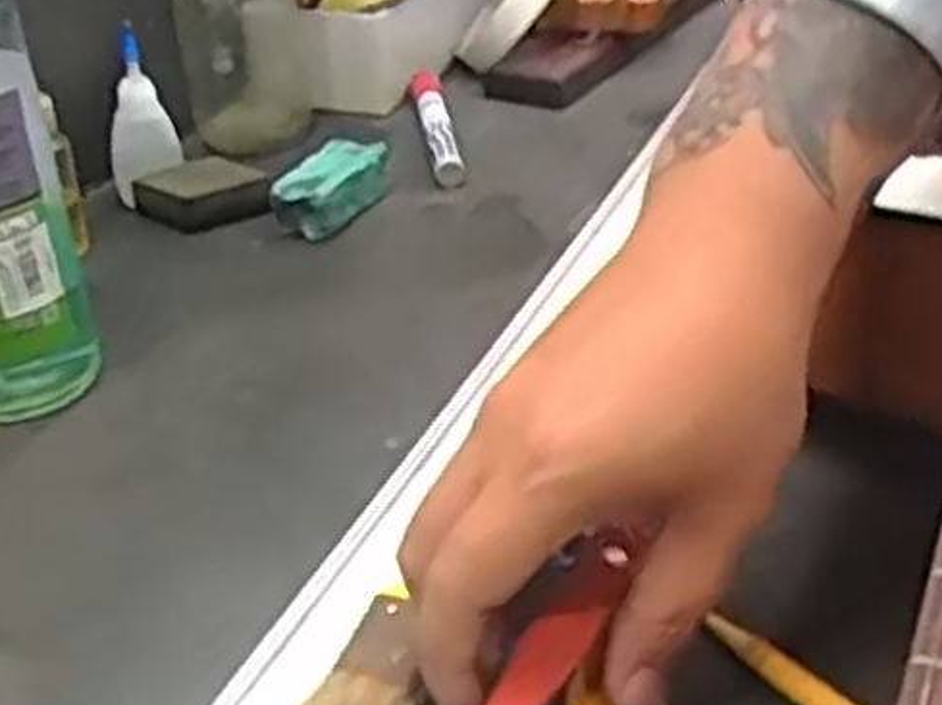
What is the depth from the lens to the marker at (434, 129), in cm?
72.8
